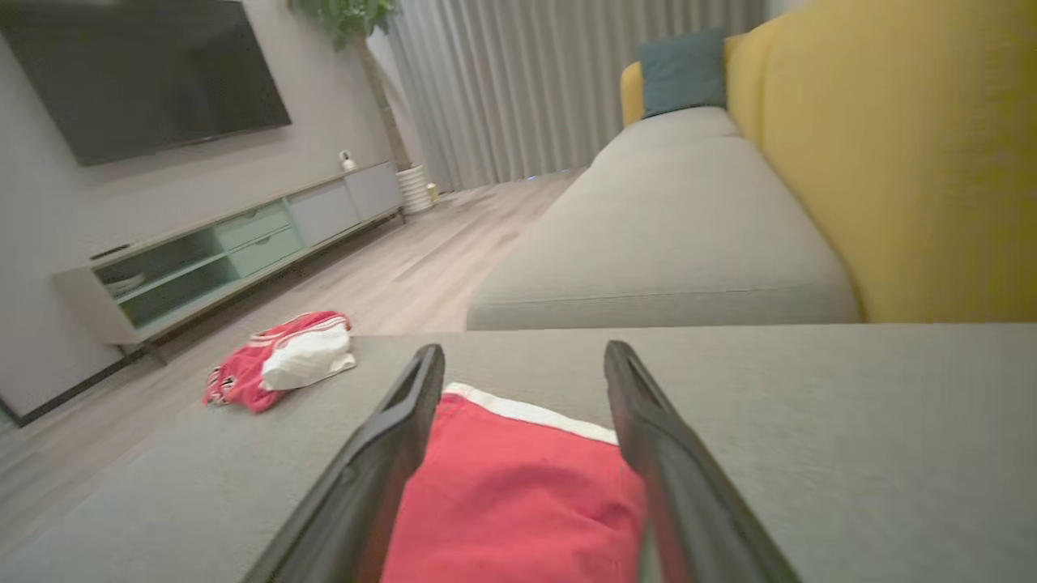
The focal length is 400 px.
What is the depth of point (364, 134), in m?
3.388
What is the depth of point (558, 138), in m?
3.606
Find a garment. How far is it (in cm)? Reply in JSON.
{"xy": [236, 385], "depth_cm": 46.5}
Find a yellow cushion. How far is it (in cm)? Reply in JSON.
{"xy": [902, 78], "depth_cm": 39.4}
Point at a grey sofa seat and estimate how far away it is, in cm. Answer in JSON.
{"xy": [675, 241], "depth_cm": 60.4}
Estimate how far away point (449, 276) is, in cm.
187.4
